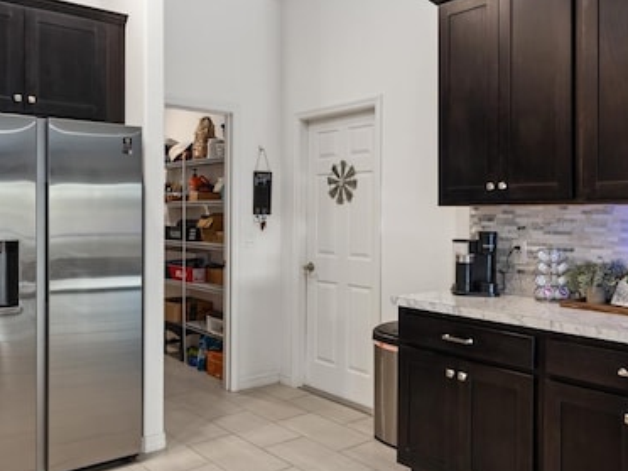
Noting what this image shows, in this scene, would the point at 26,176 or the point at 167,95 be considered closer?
the point at 26,176

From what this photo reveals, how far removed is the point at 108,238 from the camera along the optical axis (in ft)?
11.2

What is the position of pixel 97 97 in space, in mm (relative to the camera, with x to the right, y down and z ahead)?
(-1293, -828, 3753)

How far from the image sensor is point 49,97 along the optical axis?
3.59 m

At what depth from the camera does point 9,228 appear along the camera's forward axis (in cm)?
311

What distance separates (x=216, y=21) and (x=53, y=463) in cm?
319

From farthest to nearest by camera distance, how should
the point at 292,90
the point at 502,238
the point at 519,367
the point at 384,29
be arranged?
the point at 292,90, the point at 384,29, the point at 502,238, the point at 519,367

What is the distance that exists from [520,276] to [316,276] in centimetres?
186

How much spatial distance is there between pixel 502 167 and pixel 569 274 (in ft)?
1.98

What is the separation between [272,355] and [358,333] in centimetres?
93

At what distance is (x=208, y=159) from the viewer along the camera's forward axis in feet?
17.5

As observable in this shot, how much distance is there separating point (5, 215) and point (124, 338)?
897 millimetres

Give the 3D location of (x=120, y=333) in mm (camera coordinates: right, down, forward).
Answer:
(-1050, 530, 3476)

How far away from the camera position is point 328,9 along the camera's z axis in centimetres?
460

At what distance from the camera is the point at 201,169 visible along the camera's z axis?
19.2 feet

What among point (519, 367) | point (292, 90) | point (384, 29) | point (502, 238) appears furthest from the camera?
point (292, 90)

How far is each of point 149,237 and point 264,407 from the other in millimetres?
1580

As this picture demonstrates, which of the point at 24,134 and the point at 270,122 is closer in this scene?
the point at 24,134

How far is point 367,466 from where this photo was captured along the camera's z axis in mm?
3476

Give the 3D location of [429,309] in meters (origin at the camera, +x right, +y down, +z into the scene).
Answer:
(0.56, 0.36, 3.06)

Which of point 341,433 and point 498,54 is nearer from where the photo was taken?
point 498,54

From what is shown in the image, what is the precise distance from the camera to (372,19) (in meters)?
4.23

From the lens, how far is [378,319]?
4259 mm
